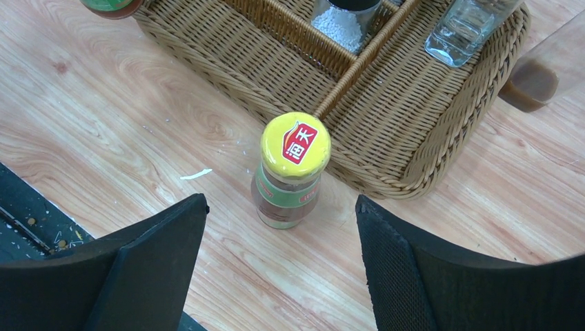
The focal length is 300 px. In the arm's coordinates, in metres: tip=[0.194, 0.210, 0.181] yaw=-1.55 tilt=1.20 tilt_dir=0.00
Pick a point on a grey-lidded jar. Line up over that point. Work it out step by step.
Grey-lidded jar: at (342, 18)
Spot straight below the gripper: (275, 220)
Error right in the image ~ 0.061 m
Error up in the image ~ 0.200 m
Image right, in the arm's axes = (cos(yaw), sin(yaw)) = (cos(-1.55), sin(-1.55)) = (0.021, -1.000)
Image up, in the arm's axes = (-sin(yaw), cos(yaw)) = (1.000, 0.021)
Move = error right * image right + error up * image up = 0.061 * (0.021, -1.000) + 0.200 * (1.000, 0.021) = (0.201, -0.057) m
New position = tip + move = (0.194, 0.210) + (0.201, -0.057) = (0.395, 0.153) m
Distance to move = sqrt(0.201**2 + (-0.057)**2) = 0.209 m
Lined up before moving (within 0.02 m)? 0.209 >= 0.02, so no
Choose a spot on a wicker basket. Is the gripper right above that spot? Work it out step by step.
Wicker basket: at (401, 106)
Spot straight below the gripper: (275, 220)
Error right in the image ~ 0.145 m
Error up in the image ~ 0.148 m
Image right, in the arm's axes = (cos(yaw), sin(yaw)) = (cos(-1.55), sin(-1.55)) = (0.021, -1.000)
Image up, in the arm's axes = (-sin(yaw), cos(yaw)) = (1.000, 0.021)
Move = error right * image right + error up * image up = 0.145 * (0.021, -1.000) + 0.148 * (1.000, 0.021) = (0.151, -0.142) m
New position = tip + move = (0.194, 0.210) + (0.151, -0.142) = (0.345, 0.068) m
Distance to move = sqrt(0.151**2 + (-0.142)**2) = 0.207 m
Lined up (within 0.02 m)? 0.207 >= 0.02, so no
